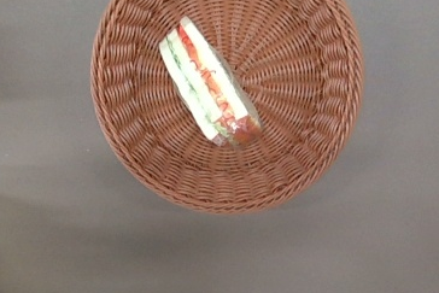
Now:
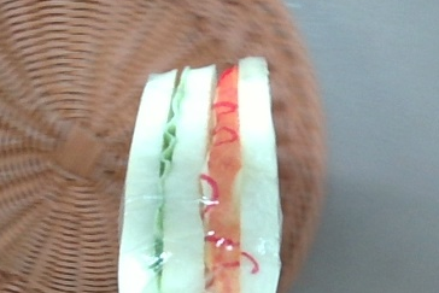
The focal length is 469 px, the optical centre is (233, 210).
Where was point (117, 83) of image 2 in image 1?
[236, 38]
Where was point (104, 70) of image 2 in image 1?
[227, 33]
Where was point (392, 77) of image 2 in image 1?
out of view
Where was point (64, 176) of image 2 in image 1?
hidden
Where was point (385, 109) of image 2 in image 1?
[381, 7]
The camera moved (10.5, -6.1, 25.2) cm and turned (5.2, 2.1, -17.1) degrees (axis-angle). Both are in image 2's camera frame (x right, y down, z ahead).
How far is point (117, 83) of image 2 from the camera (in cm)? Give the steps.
Match in image 1: (236, 38)
Lens distortion: small
Without the rotation = (236, 38) rotated by (-5.2, -2.1, 17.1) degrees = (262, 90)
Parallax in x = 262 - 117 = 145 px
Pixels from centre = 262 - 233 = 29 px
Depth = (focal length · move right - pixels from centre · move ahead) / parallax = (469 · 10.5 - 29 · 25.2) / 145 = (4924.5 - 730.8) / 145 = 4193.7 / 145 = 28.9 cm
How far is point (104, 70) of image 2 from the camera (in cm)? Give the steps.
Match in image 1: (227, 33)
Lens distortion: small
Without the rotation = (227, 33) rotated by (-5.2, -2.1, 17.1) degrees = (255, 83)
Parallax in x = 255 - 104 = 151 px
Pixels from centre = 255 - 233 = 22 px
Depth = (focal length · move right - pixels from centre · move ahead) / parallax = (469 · 10.5 - 22 · 25.2) / 151 = (4924.5 - 554.4) / 151 = 4370.1 / 151 = 28.9 cm
